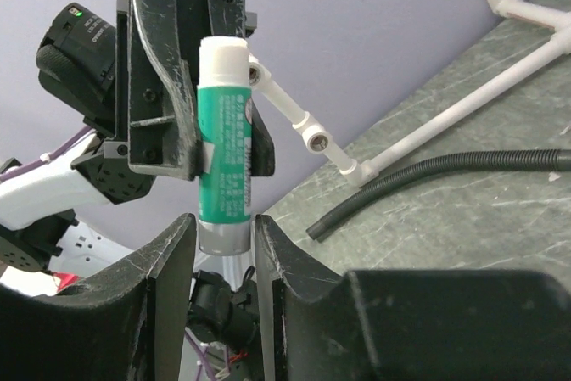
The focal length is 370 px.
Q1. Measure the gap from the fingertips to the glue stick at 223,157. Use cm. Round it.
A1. 3cm

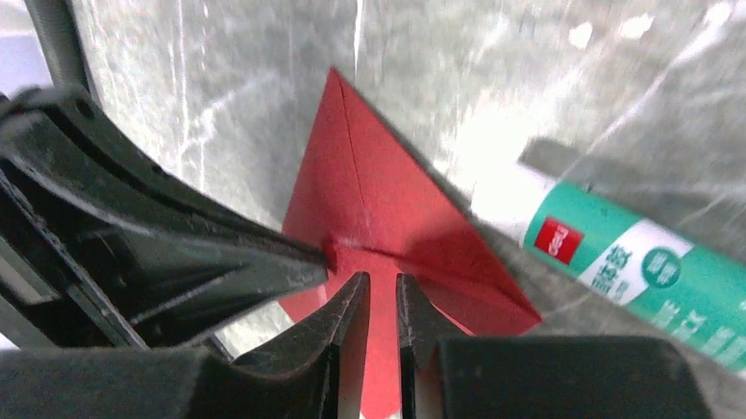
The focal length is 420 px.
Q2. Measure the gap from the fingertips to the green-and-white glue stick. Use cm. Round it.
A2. 9cm

